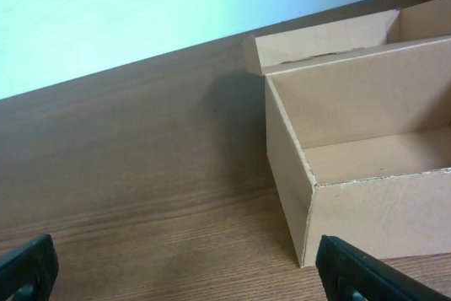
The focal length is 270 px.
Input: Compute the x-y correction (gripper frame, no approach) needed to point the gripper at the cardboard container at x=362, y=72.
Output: Roughly 6.1 inches to the right and 1.2 inches up.
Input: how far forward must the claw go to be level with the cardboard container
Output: The cardboard container is 7.0 inches ahead.
